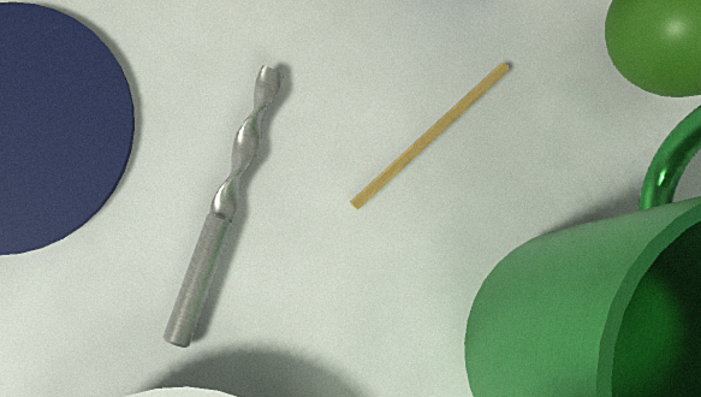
Depth to the ball at pixel 687,23, please. Answer in centimeters. -> 22.6 cm
So how far away from us is the mug at pixel 677,325 in this picture in centimeters? -> 25.6 cm
Under 60 cm from the camera, the surface at 66,78? -> yes
Find the depth of the surface at 202,134. Answer in centimeters. -> 25.5 cm
Distance from camera to the coaster at pixel 4,129: does it exceed 50 cm? -> no
Range to the surface at 625,147 in centimeters? -> 26.7 cm
Find the depth of the surface at 148,129. Answer in centimeters. -> 25.4 cm
